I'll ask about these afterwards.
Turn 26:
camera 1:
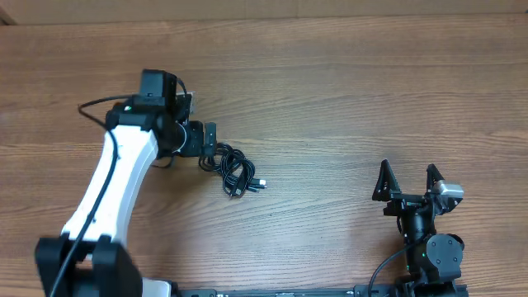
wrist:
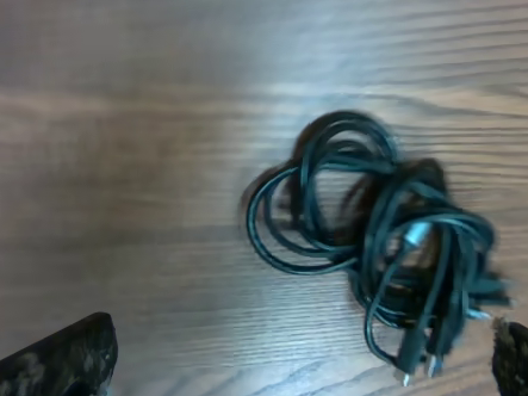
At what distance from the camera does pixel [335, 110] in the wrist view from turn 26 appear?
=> Approx. 20.4 cm.
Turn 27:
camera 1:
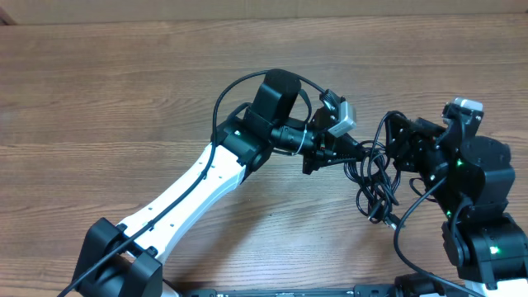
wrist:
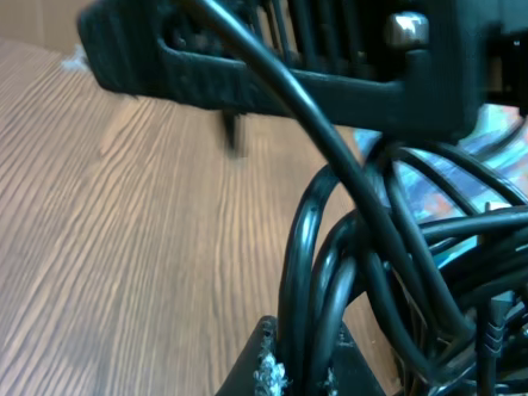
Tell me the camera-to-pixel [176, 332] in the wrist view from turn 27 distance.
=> Approx. 38.3 cm.
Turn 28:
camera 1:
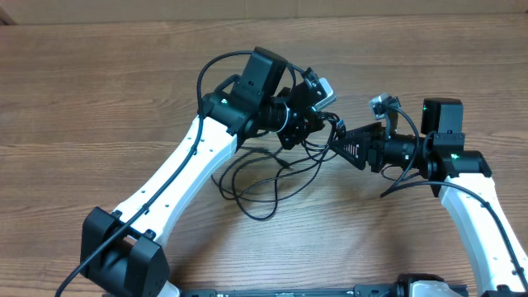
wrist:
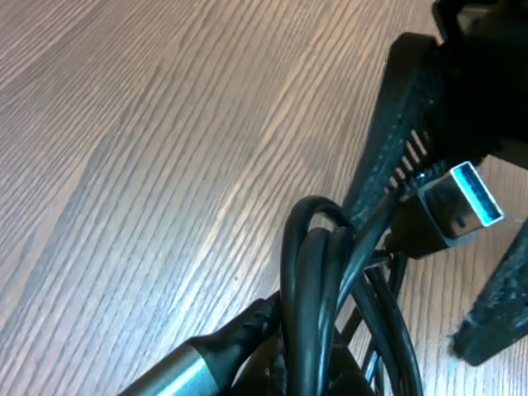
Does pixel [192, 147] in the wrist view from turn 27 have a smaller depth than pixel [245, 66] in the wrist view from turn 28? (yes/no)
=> No.
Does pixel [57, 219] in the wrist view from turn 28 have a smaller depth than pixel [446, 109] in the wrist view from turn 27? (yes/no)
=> No.
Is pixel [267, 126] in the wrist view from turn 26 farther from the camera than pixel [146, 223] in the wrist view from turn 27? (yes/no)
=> No.
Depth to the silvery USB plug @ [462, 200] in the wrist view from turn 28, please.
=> Approx. 12.5 cm.
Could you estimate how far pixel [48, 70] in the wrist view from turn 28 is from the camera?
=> Approx. 37.6 cm.
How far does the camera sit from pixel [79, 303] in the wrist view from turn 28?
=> Approx. 29.7 cm.
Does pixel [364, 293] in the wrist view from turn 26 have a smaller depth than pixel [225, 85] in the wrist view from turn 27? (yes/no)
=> No.
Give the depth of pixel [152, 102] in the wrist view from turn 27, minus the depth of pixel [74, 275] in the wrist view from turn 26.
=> 46.0 cm.
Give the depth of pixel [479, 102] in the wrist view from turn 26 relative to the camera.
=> Approx. 20.8 cm.
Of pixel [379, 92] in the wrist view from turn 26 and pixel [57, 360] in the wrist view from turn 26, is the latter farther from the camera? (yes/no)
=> No.
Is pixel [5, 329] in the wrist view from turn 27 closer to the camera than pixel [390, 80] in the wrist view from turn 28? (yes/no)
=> No.
